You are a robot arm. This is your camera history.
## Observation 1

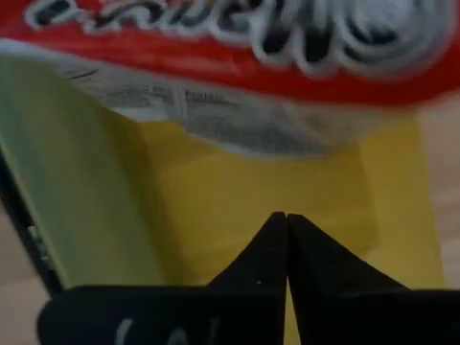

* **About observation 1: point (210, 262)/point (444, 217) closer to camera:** Point (444, 217).
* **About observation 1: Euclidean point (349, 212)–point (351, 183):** 1.5 cm.
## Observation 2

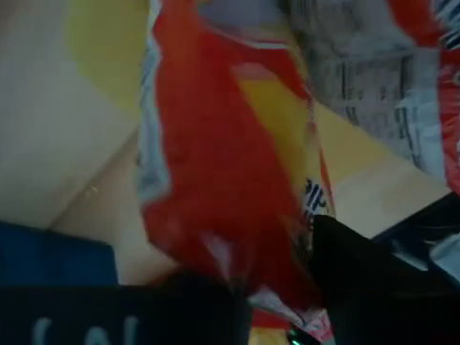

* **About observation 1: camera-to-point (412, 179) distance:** 13.6 cm.
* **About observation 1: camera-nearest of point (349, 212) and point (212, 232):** Point (349, 212).
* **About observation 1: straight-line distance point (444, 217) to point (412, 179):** 2.5 cm.
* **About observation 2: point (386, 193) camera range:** 32.1 cm.
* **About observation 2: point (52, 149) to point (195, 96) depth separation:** 11.8 cm.
